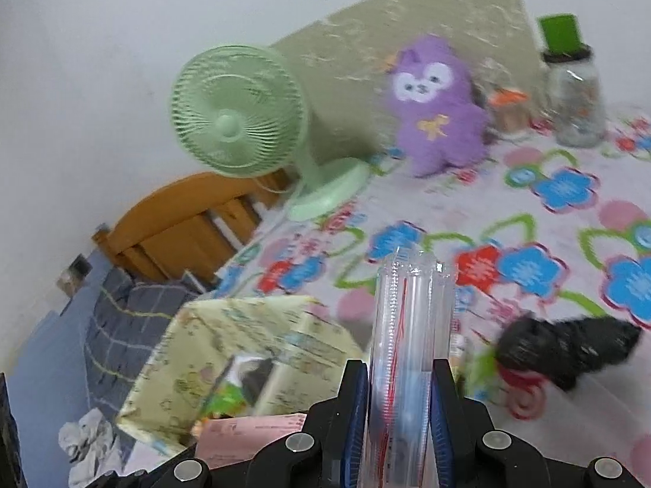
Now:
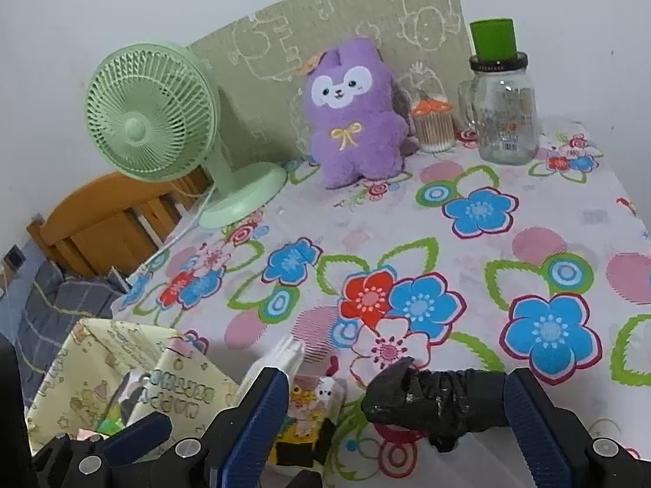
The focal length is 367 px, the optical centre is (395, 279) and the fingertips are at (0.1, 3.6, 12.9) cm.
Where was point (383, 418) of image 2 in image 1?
[516, 362]
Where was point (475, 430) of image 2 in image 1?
[592, 369]
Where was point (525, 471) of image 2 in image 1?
[637, 403]
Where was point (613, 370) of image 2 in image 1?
out of view
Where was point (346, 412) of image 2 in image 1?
[471, 366]
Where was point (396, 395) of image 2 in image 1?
[528, 341]
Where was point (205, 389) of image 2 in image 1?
[339, 353]
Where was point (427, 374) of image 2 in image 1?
[549, 324]
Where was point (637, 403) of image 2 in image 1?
out of view
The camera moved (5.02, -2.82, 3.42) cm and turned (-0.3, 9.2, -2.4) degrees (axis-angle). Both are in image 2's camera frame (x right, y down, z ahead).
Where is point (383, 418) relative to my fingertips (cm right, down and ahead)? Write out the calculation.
In image 1: (516, 362)
Lens distortion: too large to triangulate
Depth by eye ≈ 22.0 cm
Right of the camera ≈ -0.8 cm
Down from the camera ≈ 8.8 cm
From the fingertips = (right, down, depth) - fingertips = (-0.8, 8.8, 22.0) - (0.1, 3.6, 12.9) = (-0.9, 5.2, 9.1) cm
Would closing now pinch that exact spot? no
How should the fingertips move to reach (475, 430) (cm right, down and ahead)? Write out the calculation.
In image 1: (592, 369)
Lens distortion: large, but it mostly cancels out here
Corrected for the turn = (592, 369) rotated by (0.3, -9.2, 2.4) degrees = (518, 367)
Parallax in y = 367 - 430 = -63 px
Pixels from centre = 367 - 279 = 88 px
Depth = (focal length * move down - pixels from centre * move ahead) / parallax = (367 * (-2.82) - 88 * 3.42) / (-63) = (-1034.94 - 300.96) / (-63) = -1335.9 / (-63) = 21.2 cm
Right of the camera ≈ 5.0 cm
Down from the camera ≈ 9.4 cm
From the fingertips = (right, down, depth) - fingertips = (5.0, 9.4, 21.2) - (0.1, 3.6, 12.9) = (4.9, 5.8, 8.3) cm
Would closing now pinch that exact spot? no
